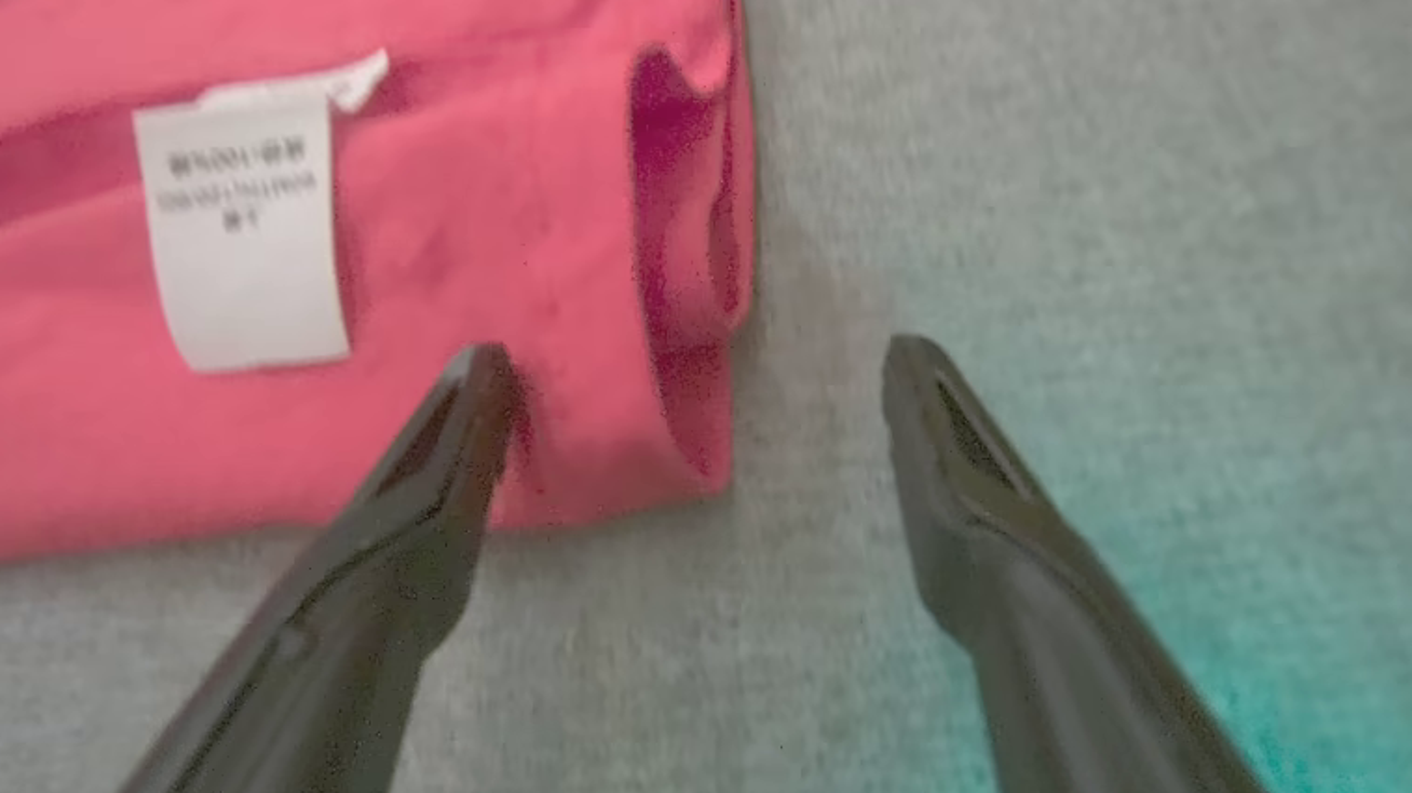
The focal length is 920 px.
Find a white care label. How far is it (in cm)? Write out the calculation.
Position in the image: (230, 149)
Edges: (258, 84), (298, 363)
Size in pixels = √((298 - 258)² + (363 - 84)²) = 282 px
True size ≈ 3.6 cm
Depth = focal length · true size / size in pixels = 920 · 3.6 / 282 = 11.7 cm
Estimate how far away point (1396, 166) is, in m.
0.105
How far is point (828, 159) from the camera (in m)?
0.128
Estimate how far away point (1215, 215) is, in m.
0.108
